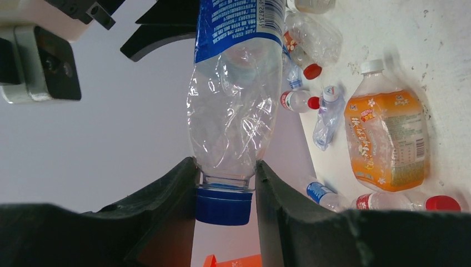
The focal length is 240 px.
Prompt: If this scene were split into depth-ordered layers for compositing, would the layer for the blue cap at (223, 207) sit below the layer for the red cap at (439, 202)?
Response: No.

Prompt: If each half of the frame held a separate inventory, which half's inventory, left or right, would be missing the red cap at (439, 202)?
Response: Left.

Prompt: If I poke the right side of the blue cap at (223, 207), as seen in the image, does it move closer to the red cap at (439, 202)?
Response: No.

